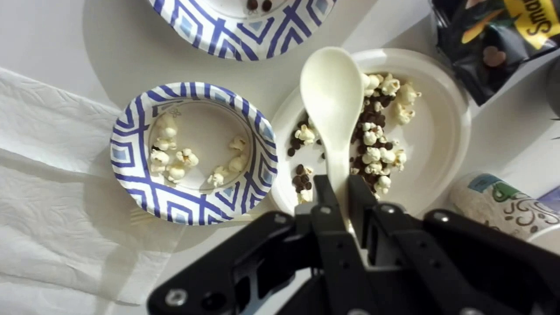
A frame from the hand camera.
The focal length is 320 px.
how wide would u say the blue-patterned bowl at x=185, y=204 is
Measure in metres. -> roughly 0.146 m
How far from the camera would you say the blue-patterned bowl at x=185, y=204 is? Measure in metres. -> 0.336 m or so.
